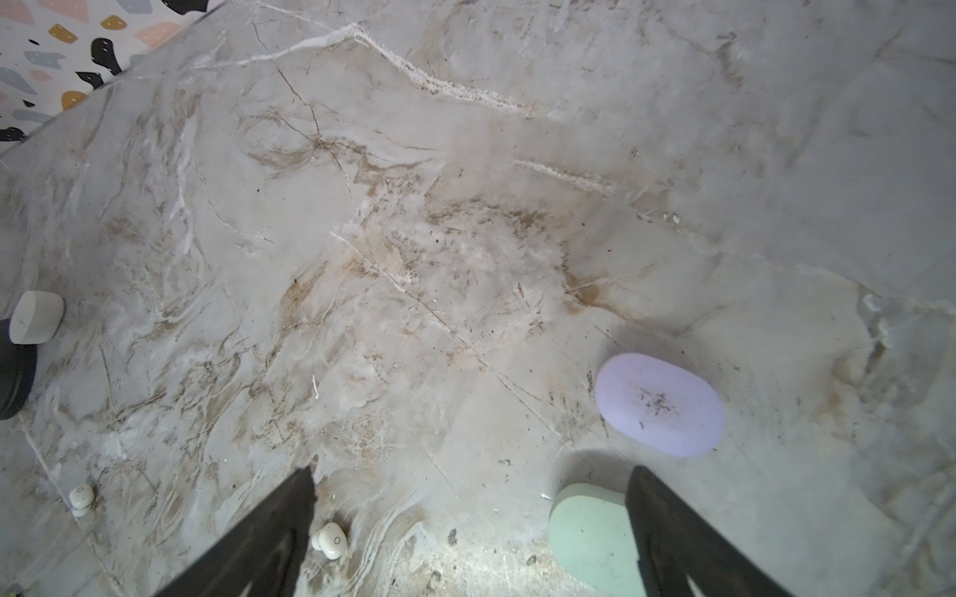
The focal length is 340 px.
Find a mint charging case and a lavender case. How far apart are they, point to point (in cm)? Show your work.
Mint charging case: at (589, 538), depth ≈ 16.9 cm
Lavender case: at (660, 403), depth ≈ 16.4 cm
Gap across the image ≈ 7.3 cm
Depth gap = 16.9 - 16.4 = 0.5 cm
Total distance = sqrt(gap across the image^2 + depth gap^2) = sqrt(7.3^2 + 0.5^2) = 7.3 cm
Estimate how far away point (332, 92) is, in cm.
29.6
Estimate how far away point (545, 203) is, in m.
0.222
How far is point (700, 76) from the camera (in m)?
0.200
